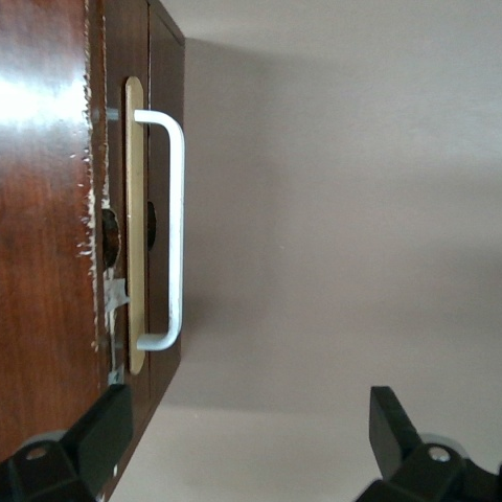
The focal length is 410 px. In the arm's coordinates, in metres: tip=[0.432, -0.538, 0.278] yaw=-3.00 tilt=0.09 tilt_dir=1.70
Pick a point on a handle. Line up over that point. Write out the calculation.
Handle: pixel (174, 229)
Where the gripper would land: (267, 267)
Gap right in the picture ≈ -0.059 m
Gap up in the picture ≈ 0.061 m
Picture right, in the arm's axes = (cos(yaw), sin(yaw)) = (cos(-3.00), sin(-3.00)) = (-0.990, -0.141)
Picture up, in the arm's axes = (-sin(yaw), cos(yaw)) = (0.141, -0.990)
Move = gap right × picture right + gap up × picture up = -0.059 × (-0.990, -0.141) + 0.061 × (0.141, -0.990) = (0.067, -0.052) m
Target = tip + move = (0.432, -0.538) + (0.067, -0.052) = (0.499, -0.590) m
Distance to move = √(0.067² + (-0.052)²) = 0.085 m
Lined up before the move (within 0.02 m)? 0.085 ≥ 0.02, so no
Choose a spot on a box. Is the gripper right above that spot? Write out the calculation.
Box: pixel (10, 208)
Where the gripper would land: (267, 267)
Gap right in the picture ≈ -0.132 m
Gap up in the picture ≈ 0.080 m
Picture right, in the arm's axes = (cos(yaw), sin(yaw)) = (cos(-3.00), sin(-3.00)) = (-0.990, -0.141)
Picture up, in the arm's axes = (-sin(yaw), cos(yaw)) = (0.141, -0.990)
Move = gap right × picture right + gap up × picture up = -0.132 × (-0.990, -0.141) + 0.080 × (0.141, -0.990) = (0.142, -0.061) m
Target = tip + move = (0.432, -0.538) + (0.142, -0.061) = (0.574, -0.599) m
Distance to move = √(0.142² + (-0.061)²) = 0.155 m
Lined up (within 0.02 m)? 0.155 ≥ 0.02, so no
